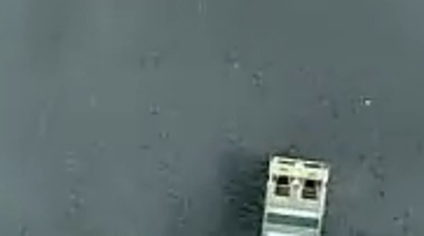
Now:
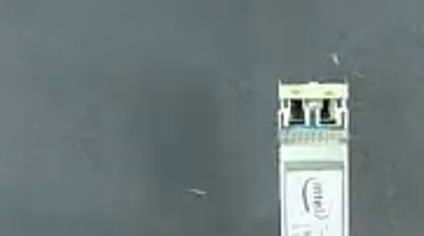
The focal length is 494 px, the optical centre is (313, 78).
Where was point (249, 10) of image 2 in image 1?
[261, 45]
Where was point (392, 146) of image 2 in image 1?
[412, 179]
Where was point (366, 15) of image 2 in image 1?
[383, 45]
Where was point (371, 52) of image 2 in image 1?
[389, 84]
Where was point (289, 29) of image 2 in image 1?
[303, 63]
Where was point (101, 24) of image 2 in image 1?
[111, 64]
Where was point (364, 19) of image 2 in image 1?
[381, 50]
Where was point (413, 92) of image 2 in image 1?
out of view
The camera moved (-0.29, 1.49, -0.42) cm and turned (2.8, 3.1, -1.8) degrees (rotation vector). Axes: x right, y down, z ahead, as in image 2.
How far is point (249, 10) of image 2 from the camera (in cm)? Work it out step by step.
Match in image 1: (261, 45)
Lens distortion: small
With the camera's turn undone = (261, 45) rotated by (-2.8, -3.1, 1.8) degrees = (235, 67)
Shift in y = 67 - 10 = 57 px
Pixels from centre = 67 - 78 = -11 px
Depth = (focal length * move down - pixels from centre * move ahead) / shift = (494 * 1.49 - (-11) * (-0.42)) / 57 = (736.06 - 4.62) / 57 = 731.44 / 57 = 12.8 cm
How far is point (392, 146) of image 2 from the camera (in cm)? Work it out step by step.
Match in image 1: (412, 179)
Lens distortion: small
With the camera's turn undone = (412, 179) rotated by (-2.8, -3.1, 1.8) degrees = (382, 206)
Shift in y = 206 - 146 = 60 px
Pixels from centre = 206 - 78 = 128 px
Depth = (focal length * move down - pixels from centre * move ahead) / shift = (494 * 1.49 - 128 * (-0.42)) / 60 = (736.06 - (-53.76)) / 60 = 789.82 / 60 = 13.2 cm
